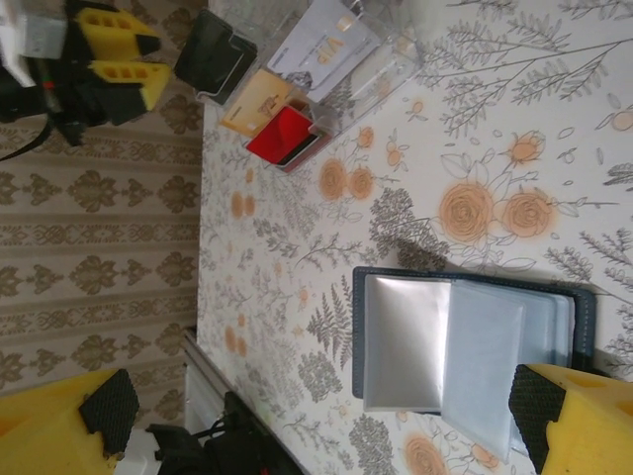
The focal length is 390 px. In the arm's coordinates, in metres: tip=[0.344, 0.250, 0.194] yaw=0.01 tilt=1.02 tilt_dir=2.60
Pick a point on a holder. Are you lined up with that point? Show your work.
Holder: at (465, 337)
Where the gripper would land if it went straight down: (600, 306)
Error right in the picture ≈ -0.074 m
Error up in the picture ≈ -0.028 m
Picture right, in the arm's axes = (cos(yaw), sin(yaw)) = (cos(0.01), sin(0.01)) = (1.000, 0.010)
Picture up, in the arm's axes = (-sin(yaw), cos(yaw)) = (-0.010, 1.000)
Move = error right * picture right + error up * picture up = -0.074 * (1.000, 0.010) + (-0.028) * (-0.010, 1.000) = (-0.074, -0.029) m
New position = tip + move = (0.344, 0.250) + (-0.074, -0.029) = (0.270, 0.221) m
Distance to move = sqrt((-0.074)^2 + (-0.029)^2) = 0.079 m
Lined up (within 0.02 m)? 0.079 >= 0.02, so no
